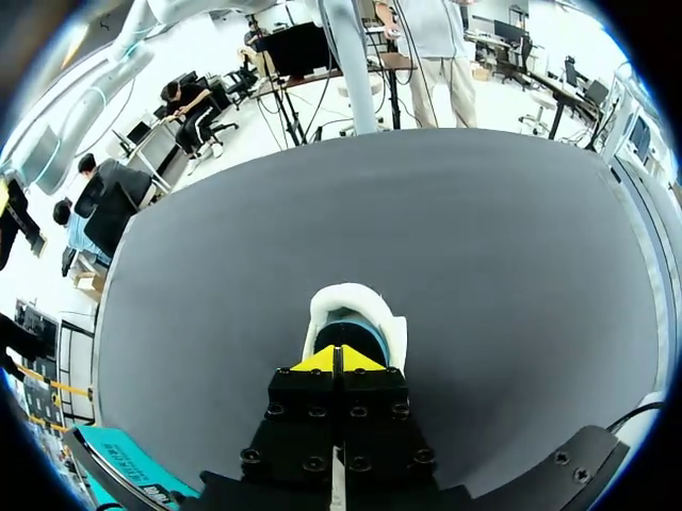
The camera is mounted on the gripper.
> In this picture, how far from the camera is the white heel collar seen at (357,308)? (in centimeters)
13.6
> What is the Euclidean distance between the white heel collar seen at (357,308) and the surface at (435,131)? (in centimeters)
42.2
> What's the depth of the surface at (509,334) in this frame? (in centimeters)
19.5
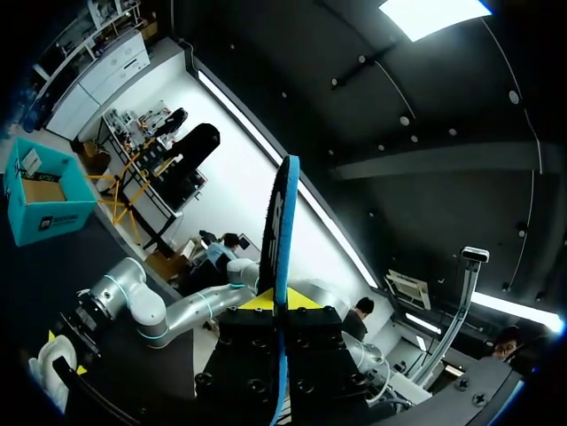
> In this picture, how far from the camera is the surface at (315,167)? (in centimeters)
318.0
> What is the Euclidean distance between the surface at (345,247) and the surface at (236,60)? (in centimeters)
426.6
> What's the depth of the surface at (239,158) in this frame? (in centimeters)
307.3
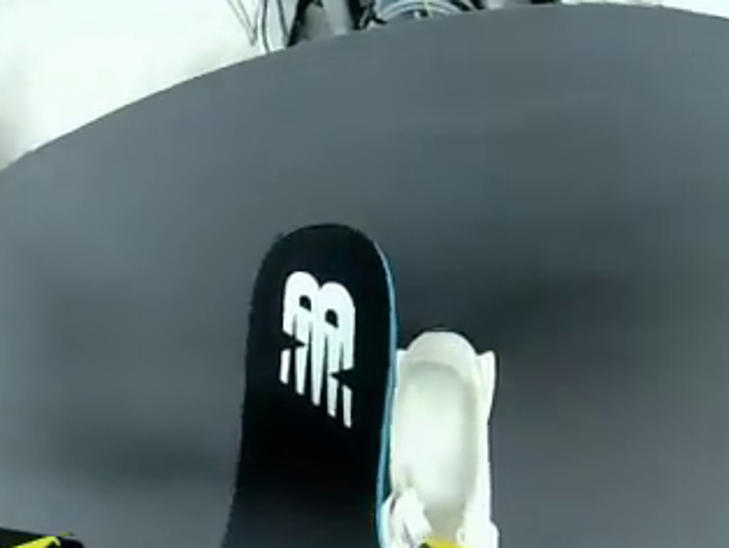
> In this picture, how far from the camera is the white shoe seen at (446,437)? (in centimeters)
38.7
> What is the Euclidean distance between the dark insole seen at (302,514) and the white shoe seen at (446,437)? (in centimeters)
23.8
> What's the depth of the surface at (8,186) in this frame? (in centimeters)
63.5
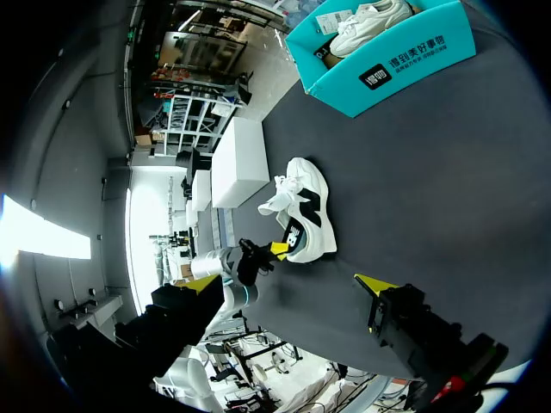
> In this picture, how far from the camera is the surface at (439,184)? (in centimeters)
24.0
> What is the Euclidean distance between the surface at (439,184) and the shoe seen at (303,216)? (in centimeters)
30.5
> What's the depth of the surface at (291,362) in this frame? (in centimeters)
188.6
